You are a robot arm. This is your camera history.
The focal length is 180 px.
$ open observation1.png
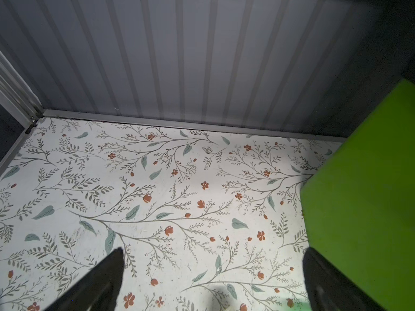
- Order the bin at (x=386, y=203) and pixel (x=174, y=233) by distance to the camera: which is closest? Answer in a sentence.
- Between the bin at (x=386, y=203) and pixel (x=174, y=233), the one closer to the camera is the bin at (x=386, y=203).
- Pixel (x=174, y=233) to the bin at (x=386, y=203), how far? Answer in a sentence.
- Measured in 3D, the distance from pixel (x=174, y=233) to the bin at (x=386, y=203) is 11.9 inches.
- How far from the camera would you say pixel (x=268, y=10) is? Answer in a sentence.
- Along the camera's viewing axis, pixel (x=268, y=10) is 11.7 inches out.
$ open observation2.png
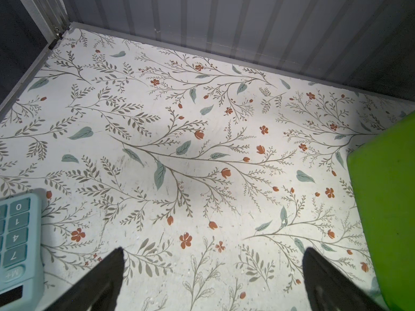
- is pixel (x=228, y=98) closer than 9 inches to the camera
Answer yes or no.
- No.
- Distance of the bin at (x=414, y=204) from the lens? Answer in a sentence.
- Relative to the camera, the bin at (x=414, y=204) sits at a depth of 8.0 inches.
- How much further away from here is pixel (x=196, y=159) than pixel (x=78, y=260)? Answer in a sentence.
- The additional distance from the camera to pixel (x=196, y=159), beyond pixel (x=78, y=260), is 2.7 inches.
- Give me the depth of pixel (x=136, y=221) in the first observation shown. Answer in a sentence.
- The camera is separated from pixel (x=136, y=221) in the first observation shown by 13.1 inches.
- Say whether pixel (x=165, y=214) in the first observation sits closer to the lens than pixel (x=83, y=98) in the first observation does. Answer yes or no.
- Yes.
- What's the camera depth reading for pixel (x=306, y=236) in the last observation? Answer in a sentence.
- Judging by eye, pixel (x=306, y=236) in the last observation is 9.9 inches from the camera.
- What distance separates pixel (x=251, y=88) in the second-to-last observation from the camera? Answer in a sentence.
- The z-distance from the camera to pixel (x=251, y=88) in the second-to-last observation is 16.3 inches.
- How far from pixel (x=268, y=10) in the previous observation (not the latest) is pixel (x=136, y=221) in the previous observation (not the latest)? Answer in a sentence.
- Pixel (x=268, y=10) in the previous observation (not the latest) lies at a distance from pixel (x=136, y=221) in the previous observation (not the latest) of about 16.2 inches.
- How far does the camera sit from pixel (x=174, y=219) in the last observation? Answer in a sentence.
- The distance between the lens and pixel (x=174, y=219) in the last observation is 9.4 inches.
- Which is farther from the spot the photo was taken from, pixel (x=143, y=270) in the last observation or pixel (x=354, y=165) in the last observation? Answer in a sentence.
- Of the pair pixel (x=143, y=270) in the last observation and pixel (x=354, y=165) in the last observation, the one farther out is pixel (x=354, y=165) in the last observation.
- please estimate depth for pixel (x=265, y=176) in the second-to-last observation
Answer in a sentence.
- From where the picture was taken, pixel (x=265, y=176) in the second-to-last observation is about 16.0 inches away.
